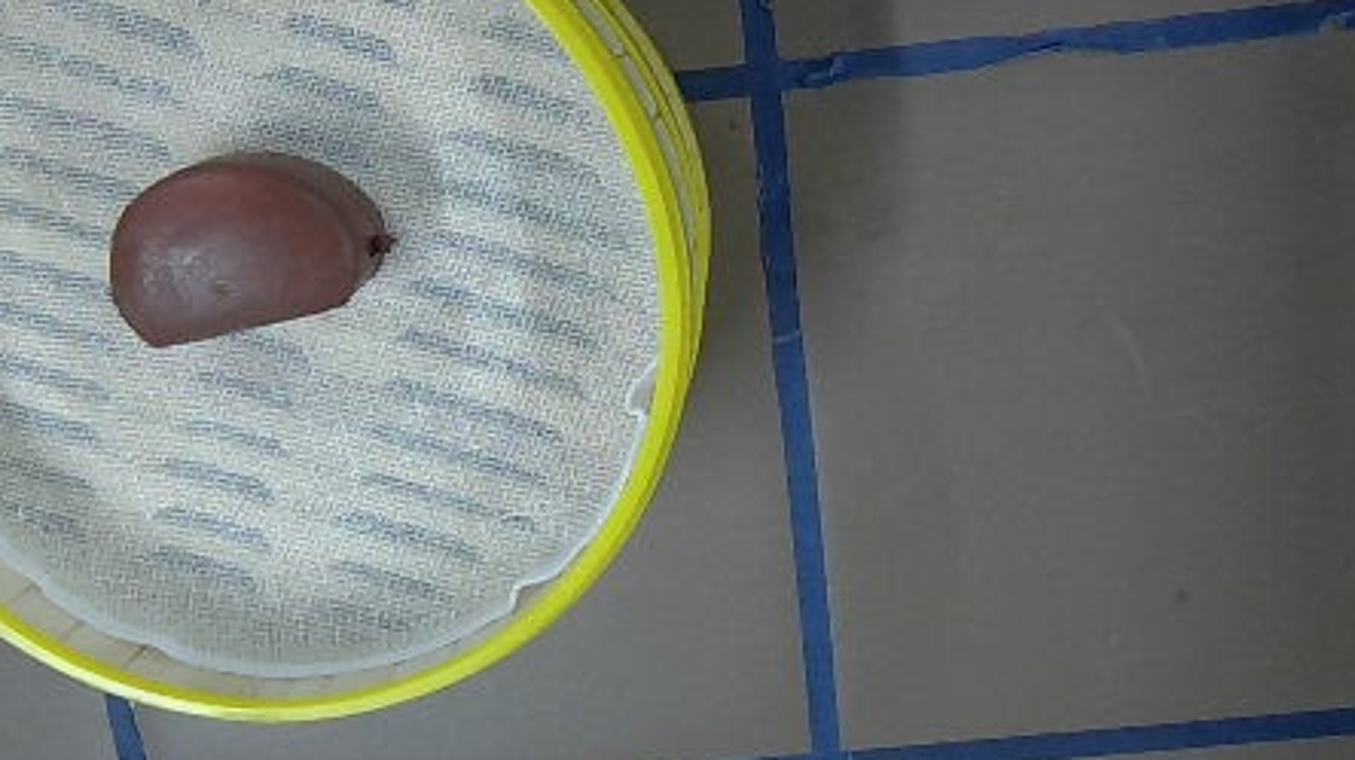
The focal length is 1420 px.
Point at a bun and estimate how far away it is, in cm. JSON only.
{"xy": [242, 251], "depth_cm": 35.1}
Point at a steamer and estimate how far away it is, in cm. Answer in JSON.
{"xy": [666, 206], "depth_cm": 33.6}
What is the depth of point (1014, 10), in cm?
44.2
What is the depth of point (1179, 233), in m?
0.455
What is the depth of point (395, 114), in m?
0.369
